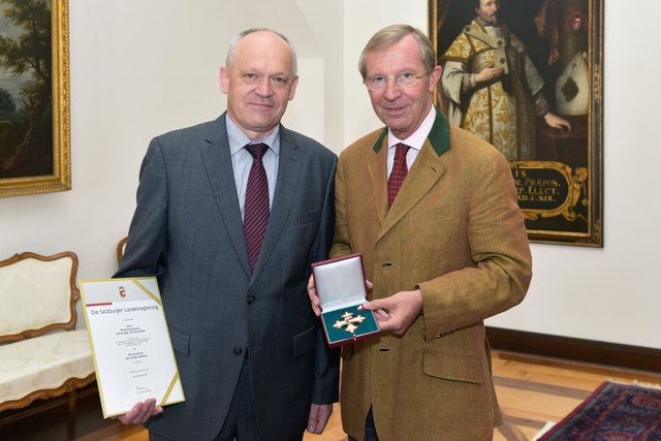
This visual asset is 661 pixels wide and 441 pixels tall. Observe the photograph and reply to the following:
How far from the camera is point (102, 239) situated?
4.71 metres

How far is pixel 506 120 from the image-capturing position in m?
5.66

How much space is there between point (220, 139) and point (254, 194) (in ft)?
0.70

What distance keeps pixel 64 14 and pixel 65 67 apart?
1.10ft

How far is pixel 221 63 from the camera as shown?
5.62 m

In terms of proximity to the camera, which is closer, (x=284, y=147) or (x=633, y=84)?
(x=284, y=147)

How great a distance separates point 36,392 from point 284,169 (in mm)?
2437

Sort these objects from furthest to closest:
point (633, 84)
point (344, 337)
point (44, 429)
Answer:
point (633, 84) → point (44, 429) → point (344, 337)

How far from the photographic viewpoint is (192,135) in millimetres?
2125

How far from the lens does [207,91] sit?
5512mm

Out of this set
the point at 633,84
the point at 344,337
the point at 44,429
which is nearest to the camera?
the point at 344,337

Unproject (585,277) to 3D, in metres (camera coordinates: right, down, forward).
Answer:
(2.16, 0.48, 5.50)

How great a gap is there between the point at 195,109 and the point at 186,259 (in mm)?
3595

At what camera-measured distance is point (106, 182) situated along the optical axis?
15.4ft

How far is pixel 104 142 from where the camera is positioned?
4.65 metres

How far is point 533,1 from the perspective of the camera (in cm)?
545

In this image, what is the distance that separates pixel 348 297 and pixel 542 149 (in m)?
4.07

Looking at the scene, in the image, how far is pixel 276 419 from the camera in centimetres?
208

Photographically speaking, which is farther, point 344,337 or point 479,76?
point 479,76

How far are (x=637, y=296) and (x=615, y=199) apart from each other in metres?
0.81

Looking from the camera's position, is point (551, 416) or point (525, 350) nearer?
point (551, 416)

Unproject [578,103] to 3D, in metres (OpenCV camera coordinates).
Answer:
(2.06, -0.97, 5.37)

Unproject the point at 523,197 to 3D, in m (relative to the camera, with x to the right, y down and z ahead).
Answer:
(1.69, -0.20, 5.69)
